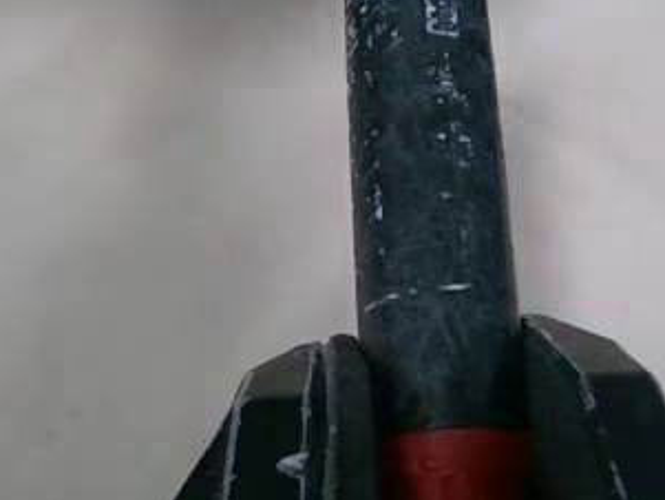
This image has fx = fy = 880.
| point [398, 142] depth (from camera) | 10.1 cm |
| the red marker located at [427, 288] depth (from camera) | 9.2 cm |
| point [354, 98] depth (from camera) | 10.9 cm |
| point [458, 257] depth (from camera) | 9.4 cm |
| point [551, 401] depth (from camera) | 8.0 cm |
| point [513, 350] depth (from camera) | 9.1 cm |
